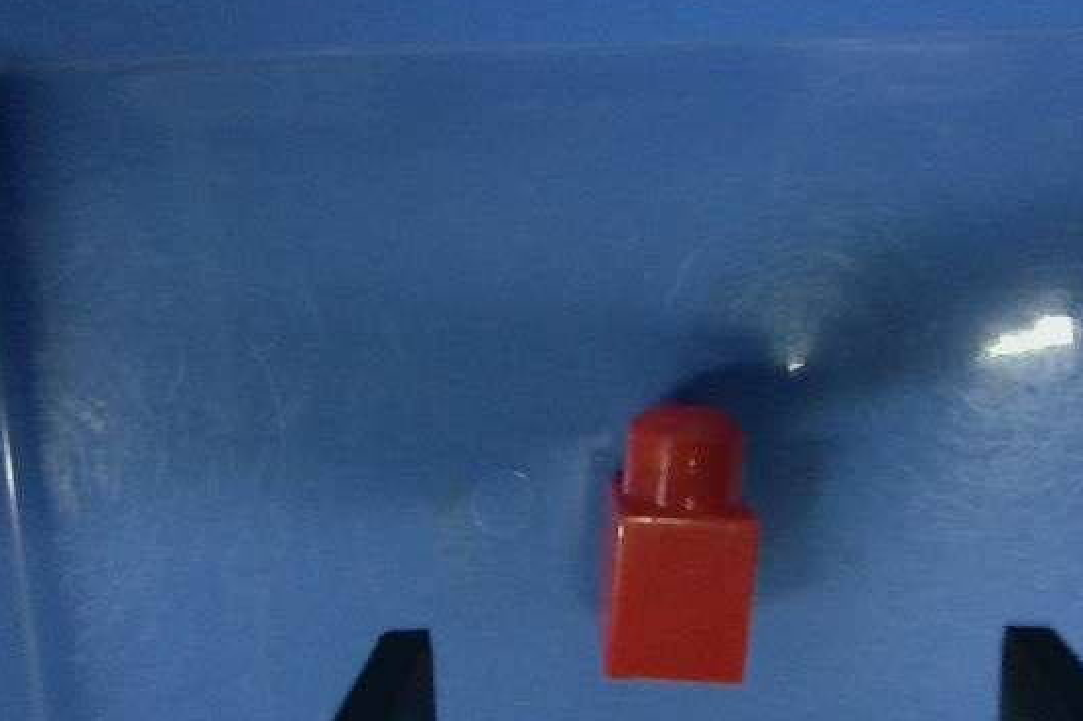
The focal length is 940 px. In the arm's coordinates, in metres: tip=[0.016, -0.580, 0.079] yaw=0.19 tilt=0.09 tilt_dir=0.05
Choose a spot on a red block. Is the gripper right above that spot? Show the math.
Red block: pixel (681, 529)
Going straight down, the gripper lands at: (687, 540)
Error right in the picture: about -0.001 m
Error up in the picture: about 0.002 m
Picture right, in the arm's axes = (cos(yaw), sin(yaw)) = (cos(0.19), sin(0.19)) = (0.982, 0.189)
Picture up, in the arm's axes = (-sin(yaw), cos(yaw)) = (-0.189, 0.982)
Move = error right * picture right + error up * picture up = -0.001 * (0.982, 0.189) + 0.002 * (-0.189, 0.982) = (-0.001, 0.002) m
Target = tip + move = (0.016, -0.580) + (-0.001, 0.002) = (0.015, -0.578) m
Length of the move = sqrt((-0.001)^2 + 0.002^2) = 0.002 m
Lined up (within 0.02 m)? 0.002 < 0.02, so yes
